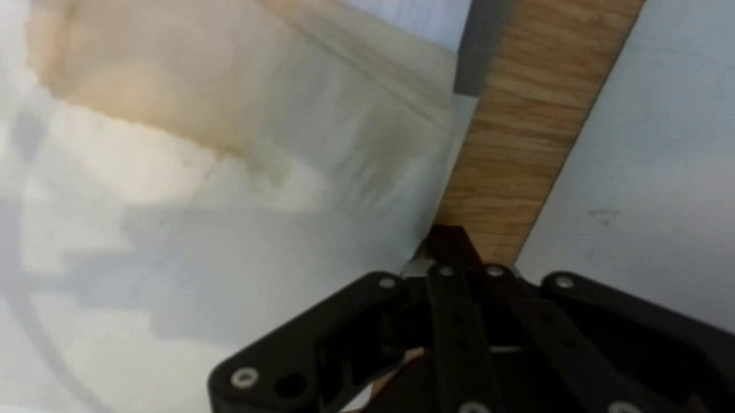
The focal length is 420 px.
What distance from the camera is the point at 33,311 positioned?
0.14 meters

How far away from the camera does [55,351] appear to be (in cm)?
14.8

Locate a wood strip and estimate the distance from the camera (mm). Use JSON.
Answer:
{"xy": [510, 148], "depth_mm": 162}

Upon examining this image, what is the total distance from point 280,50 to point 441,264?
79 mm

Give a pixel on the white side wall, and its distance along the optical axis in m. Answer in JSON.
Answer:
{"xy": [643, 218], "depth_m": 0.146}

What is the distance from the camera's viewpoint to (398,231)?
0.16m

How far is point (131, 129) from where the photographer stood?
0.12 m

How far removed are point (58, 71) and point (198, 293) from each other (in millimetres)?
82

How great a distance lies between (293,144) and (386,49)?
40mm

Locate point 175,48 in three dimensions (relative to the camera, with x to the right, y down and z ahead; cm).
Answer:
(-5.1, -4.2, 11.0)

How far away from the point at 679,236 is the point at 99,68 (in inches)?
6.98

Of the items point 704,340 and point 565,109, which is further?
point 565,109

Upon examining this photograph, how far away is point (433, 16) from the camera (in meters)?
0.12

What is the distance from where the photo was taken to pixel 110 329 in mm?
150

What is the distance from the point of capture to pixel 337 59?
0.12 metres

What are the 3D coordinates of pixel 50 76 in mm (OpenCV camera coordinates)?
(-79, -33, 105)

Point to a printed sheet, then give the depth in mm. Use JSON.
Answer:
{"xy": [420, 20], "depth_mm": 123}

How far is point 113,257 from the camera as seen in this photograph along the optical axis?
13.6cm

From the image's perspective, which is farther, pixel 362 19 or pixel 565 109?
pixel 565 109

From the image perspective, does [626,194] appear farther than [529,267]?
No
